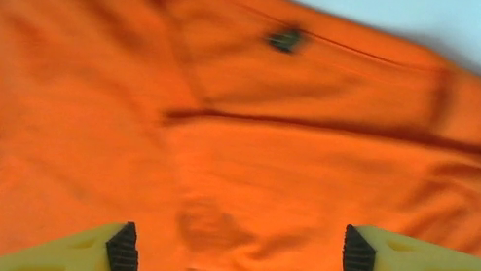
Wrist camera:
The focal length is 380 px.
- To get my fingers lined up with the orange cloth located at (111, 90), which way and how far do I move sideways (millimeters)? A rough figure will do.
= left by 82
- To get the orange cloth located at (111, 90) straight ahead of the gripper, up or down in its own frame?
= down
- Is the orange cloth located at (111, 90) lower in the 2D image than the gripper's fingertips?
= no
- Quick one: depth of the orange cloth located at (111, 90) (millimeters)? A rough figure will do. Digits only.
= 242
